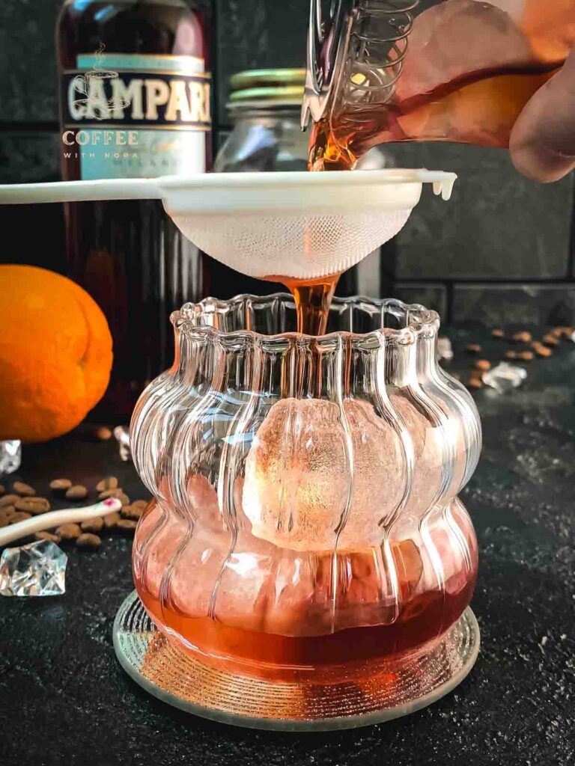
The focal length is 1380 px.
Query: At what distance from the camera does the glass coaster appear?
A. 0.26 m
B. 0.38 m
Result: B.
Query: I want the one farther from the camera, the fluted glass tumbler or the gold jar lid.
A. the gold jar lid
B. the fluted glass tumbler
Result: A.
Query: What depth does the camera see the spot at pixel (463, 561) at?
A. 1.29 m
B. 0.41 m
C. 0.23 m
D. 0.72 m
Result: B.
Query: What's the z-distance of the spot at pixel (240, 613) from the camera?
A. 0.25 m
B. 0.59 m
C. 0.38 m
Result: C.
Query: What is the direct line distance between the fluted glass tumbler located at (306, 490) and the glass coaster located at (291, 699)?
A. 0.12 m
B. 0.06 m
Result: B.
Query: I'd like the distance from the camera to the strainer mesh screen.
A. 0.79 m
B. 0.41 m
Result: B.
